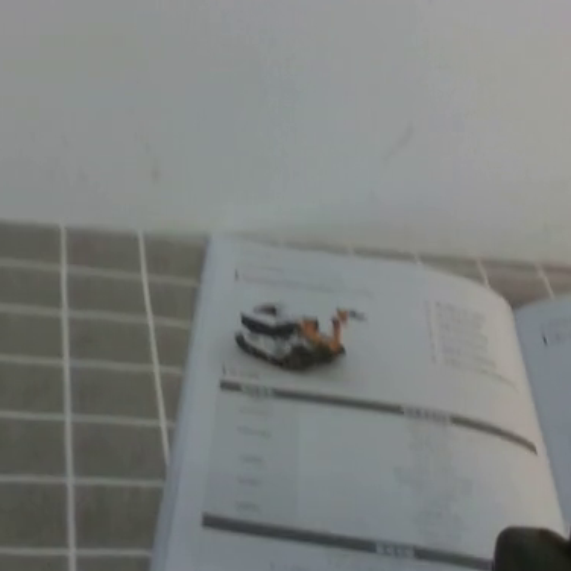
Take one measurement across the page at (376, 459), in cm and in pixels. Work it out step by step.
True span ≈ 22.0 cm
Endpoints: (180, 425), (555, 491)
Span in pixels = √((555 − 180)² + (491 − 425)²) = 381 px
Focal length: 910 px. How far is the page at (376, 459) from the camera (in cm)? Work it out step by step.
Depth = focal length × true span ÷ span in pixels = 910 × 22.0 ÷ 381 = 52.5 cm
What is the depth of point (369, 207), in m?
0.64
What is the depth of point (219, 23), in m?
0.52
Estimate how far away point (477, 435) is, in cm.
54.8
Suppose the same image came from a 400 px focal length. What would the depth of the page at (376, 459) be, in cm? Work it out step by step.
Depth = focal length × true span ÷ span in pixels = 400 × 22.0 ÷ 381 = 23.1 cm
